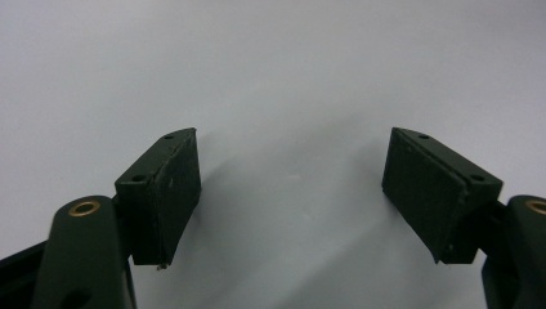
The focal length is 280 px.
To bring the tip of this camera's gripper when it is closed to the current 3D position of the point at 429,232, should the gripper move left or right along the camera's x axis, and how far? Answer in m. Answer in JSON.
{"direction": "right", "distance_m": 0.031}

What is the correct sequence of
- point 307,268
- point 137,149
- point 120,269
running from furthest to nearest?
point 137,149
point 307,268
point 120,269

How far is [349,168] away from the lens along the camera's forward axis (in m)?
0.110

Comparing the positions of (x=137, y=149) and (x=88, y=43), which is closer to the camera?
(x=137, y=149)

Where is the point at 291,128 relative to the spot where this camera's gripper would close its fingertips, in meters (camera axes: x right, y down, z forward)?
(-0.002, -0.013, 0.007)

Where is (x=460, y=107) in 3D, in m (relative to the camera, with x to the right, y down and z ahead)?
(0.081, -0.021, 0.120)

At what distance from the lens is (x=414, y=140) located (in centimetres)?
8.1

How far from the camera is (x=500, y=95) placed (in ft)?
0.401

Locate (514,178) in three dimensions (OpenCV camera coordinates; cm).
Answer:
(9.2, 0.9, 10.6)

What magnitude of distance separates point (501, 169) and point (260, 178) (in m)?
0.094

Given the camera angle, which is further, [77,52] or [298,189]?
[77,52]

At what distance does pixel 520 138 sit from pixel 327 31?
0.097 m

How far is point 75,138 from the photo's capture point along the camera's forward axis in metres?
0.120

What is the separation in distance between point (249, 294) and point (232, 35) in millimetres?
120

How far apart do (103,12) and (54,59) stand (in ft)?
0.124

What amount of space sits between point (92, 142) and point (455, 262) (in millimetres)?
136

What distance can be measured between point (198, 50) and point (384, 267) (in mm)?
126

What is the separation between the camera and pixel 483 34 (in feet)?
0.454

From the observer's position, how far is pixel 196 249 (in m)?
0.100

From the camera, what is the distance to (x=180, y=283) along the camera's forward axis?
0.095m

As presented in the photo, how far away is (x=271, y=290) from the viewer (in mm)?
93

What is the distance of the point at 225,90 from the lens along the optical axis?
128 millimetres

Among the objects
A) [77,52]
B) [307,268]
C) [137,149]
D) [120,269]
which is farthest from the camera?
[77,52]

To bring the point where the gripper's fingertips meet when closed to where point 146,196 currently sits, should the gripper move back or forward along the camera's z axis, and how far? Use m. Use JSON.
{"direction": "back", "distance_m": 0.047}

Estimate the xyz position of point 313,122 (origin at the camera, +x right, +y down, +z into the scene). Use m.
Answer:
(0.017, -0.014, 0.120)

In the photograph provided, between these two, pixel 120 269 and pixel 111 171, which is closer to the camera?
pixel 120 269

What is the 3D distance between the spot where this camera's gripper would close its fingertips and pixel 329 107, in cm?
2.9
